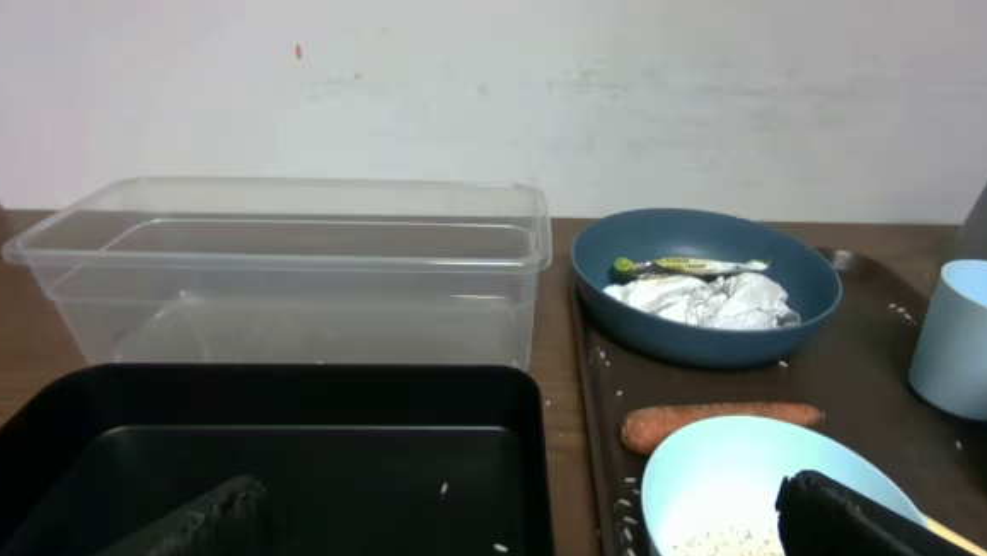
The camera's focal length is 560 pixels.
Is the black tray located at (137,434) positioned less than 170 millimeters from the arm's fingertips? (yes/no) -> no
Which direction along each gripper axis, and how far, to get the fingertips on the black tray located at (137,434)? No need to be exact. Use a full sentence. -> The hand-frame displacement from the fingertips to the black tray located at (137,434) is 229 millimeters left, 139 millimeters down and 188 millimeters forward.
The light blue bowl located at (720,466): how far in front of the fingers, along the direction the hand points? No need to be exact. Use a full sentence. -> The forward distance from the fingertips along the gripper's axis to the light blue bowl located at (720,466) is 136 millimeters.
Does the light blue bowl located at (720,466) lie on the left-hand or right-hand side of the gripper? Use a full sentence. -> To reach the light blue bowl located at (720,466), the hand has to go right.
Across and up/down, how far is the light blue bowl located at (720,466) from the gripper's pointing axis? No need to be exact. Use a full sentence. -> To line the gripper up with the light blue bowl located at (720,466) in its own frame, it should move 96 millimeters right and 115 millimeters down.
